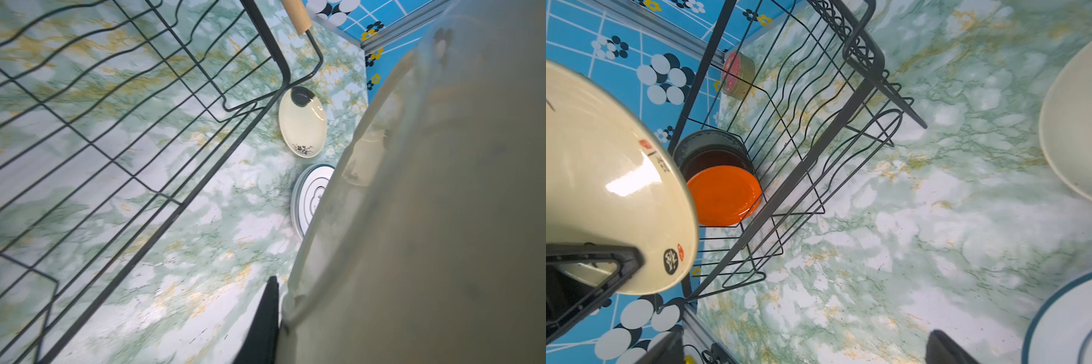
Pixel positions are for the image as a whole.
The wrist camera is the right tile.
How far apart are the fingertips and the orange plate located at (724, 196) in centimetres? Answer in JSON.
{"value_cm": 44.7}
